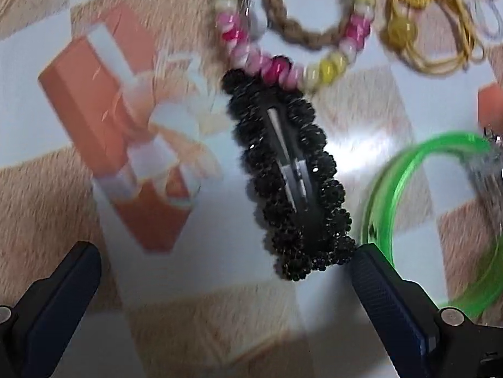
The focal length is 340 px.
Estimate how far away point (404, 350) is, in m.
0.066
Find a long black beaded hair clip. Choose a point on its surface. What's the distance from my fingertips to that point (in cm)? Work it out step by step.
Where the fingertips would meet: pixel (223, 240), depth ≈ 13.1 cm
Long black beaded hair clip: pixel (285, 157), depth ≈ 11.2 cm
Forward = object depth − fingertip depth = 11.2 − 13.1 = -1.9 cm
Right of the fingertips ≈ 2.1 cm
Down from the fingertips ≈ -3.3 cm
Distance = √(forward² + right² + down²) = √((-1.9)² + 2.1² + (-3.3)²) = 4.3 cm
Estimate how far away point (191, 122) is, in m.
0.125
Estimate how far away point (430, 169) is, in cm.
11.9
